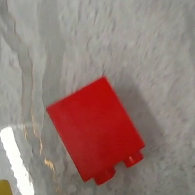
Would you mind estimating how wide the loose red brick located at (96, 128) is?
Approximately 3.1 centimetres
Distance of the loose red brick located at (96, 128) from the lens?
Approximately 12.4 centimetres
